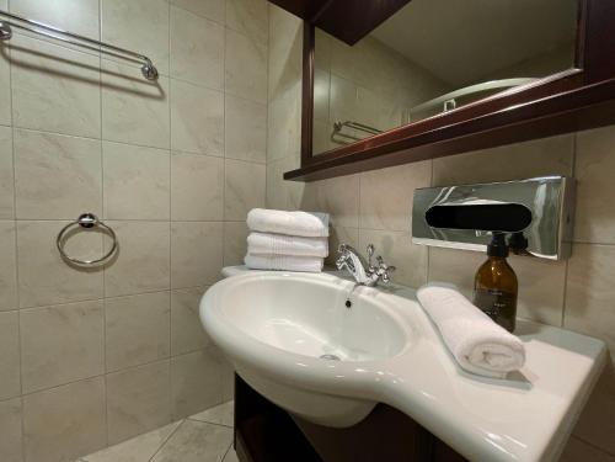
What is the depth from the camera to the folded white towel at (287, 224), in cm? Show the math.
Opposite edges: (246, 219), (328, 227)
Actual size parallel to the image plane ≈ 27.7 cm
Size in pixels = √((328 - 246)² + (227 - 219)²) = 82 px
Focal length ≈ 260 px
Depth = focal length × actual size / size in pixels = 260 × 27.7 / 82 = 87.8 cm
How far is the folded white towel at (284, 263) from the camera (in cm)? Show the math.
Opposite edges: (243, 260), (323, 265)
Actual size parallel to the image plane ≈ 27.0 cm
Size in pixels = √((323 - 243)² + (265 - 260)²) = 80 px
Depth = focal length × actual size / size in pixels = 260 × 27.0 / 80 = 87.8 cm
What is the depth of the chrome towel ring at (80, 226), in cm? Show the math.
Opposite edges: (56, 241), (118, 241)
Actual size parallel to the image plane ≈ 22.5 cm
Size in pixels = 118 - 56 = 62 px
Depth = focal length × actual size / size in pixels = 260 × 22.5 / 62 = 94.4 cm
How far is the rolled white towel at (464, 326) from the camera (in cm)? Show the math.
Opposite edges: (416, 290), (519, 371)
Actual size parallel to the image plane ≈ 15.5 cm
Size in pixels = √((519 - 416)² + (371 - 290)²) = 131 px
Depth = focal length × actual size / size in pixels = 260 × 15.5 / 131 = 30.8 cm
